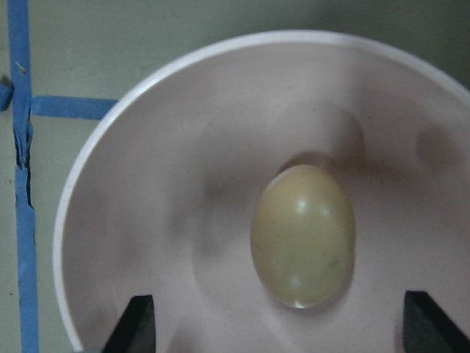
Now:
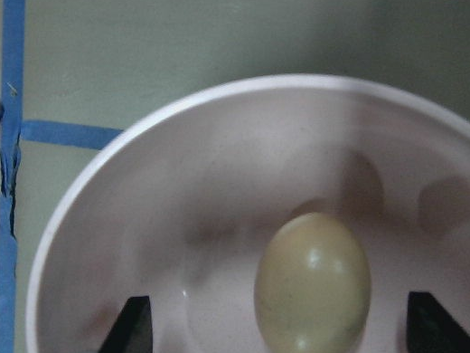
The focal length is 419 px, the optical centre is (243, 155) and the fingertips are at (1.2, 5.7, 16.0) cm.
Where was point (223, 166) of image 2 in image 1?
[220, 125]
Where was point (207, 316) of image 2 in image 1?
[213, 267]
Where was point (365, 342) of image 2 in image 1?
[356, 283]
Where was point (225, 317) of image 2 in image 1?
[230, 268]
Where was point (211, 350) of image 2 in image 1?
[218, 297]
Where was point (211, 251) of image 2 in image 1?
[215, 207]
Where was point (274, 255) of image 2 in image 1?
[268, 204]
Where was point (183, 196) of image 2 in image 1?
[185, 158]
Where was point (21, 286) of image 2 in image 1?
[41, 252]
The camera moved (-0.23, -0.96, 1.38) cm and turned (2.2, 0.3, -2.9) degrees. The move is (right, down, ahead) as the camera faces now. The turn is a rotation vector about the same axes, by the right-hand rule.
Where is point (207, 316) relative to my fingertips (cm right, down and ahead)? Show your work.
Same point in image 1: (213, 267)
Lens distortion: small
With the camera's turn undone = (213, 267) rotated by (-2.2, -0.3, 2.9) degrees = (204, 283)
Shift in y = 283 - 316 = -33 px
Pixels from centre = 283 - 155 = 128 px
Depth = (focal length * move down - pixels from centre * move ahead) / shift = (419 * (-0.96) - 128 * 1.38) / (-33) = (-402.24 - 176.64) / (-33) = -578.88 / (-33) = 17.5 cm
Right of the camera = (x - centre x) * depth / focal length = (207 - 243) * 17.5 / 419 = -1.5 cm
Down from the camera = (y - centre y) * depth / focal length = (316 - 155) * 17.5 / 419 = 6.7 cm
From the fingertips = (right, down, depth) - fingertips = (-1.5, 6.7, 17.5) - (1.2, 5.7, 16.0) = (-2.7, 1.0, 1.5) cm
Between the fingers? maybe
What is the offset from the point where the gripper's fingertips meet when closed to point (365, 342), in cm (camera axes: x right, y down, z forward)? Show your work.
Same point in image 1: (356, 283)
Lens distortion: small
With the camera's turn undone = (356, 283) rotated by (-2.2, -0.3, 2.9) degrees = (348, 306)
Shift in y = 306 - 342 = -36 px
Pixels from centre = 306 - 155 = 151 px
Depth = (focal length * move down - pixels from centre * move ahead) / shift = (419 * (-0.96) - 151 * 1.38) / (-36) = (-402.24 - 208.38) / (-36) = -610.62 / (-36) = 17.0 cm
Right of the camera = (x - centre x) * depth / focal length = (365 - 243) * 17.0 / 419 = 4.9 cm
Down from the camera = (y - centre y) * depth / focal length = (342 - 155) * 17.0 / 419 = 7.6 cm
From the fingertips = (right, down, depth) - fingertips = (4.9, 7.6, 17.0) - (1.2, 5.7, 16.0) = (3.7, 1.9, 1.0) cm
Between the fingers? no
